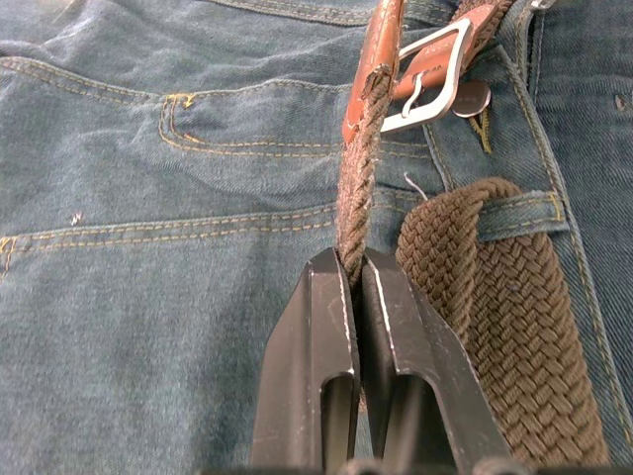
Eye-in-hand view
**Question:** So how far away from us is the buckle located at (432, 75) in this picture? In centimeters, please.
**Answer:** 14.6 centimeters or so.

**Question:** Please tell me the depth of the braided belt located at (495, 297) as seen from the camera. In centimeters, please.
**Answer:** The braided belt located at (495, 297) sits about 11.9 centimeters away.

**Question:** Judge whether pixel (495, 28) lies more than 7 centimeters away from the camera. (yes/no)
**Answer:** yes

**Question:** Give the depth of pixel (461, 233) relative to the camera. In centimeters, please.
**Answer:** It's roughly 12.0 centimeters from the lens.

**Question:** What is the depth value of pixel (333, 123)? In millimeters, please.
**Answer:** 181 millimeters.

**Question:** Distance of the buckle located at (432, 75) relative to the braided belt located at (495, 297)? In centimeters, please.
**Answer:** ~8.4 centimeters

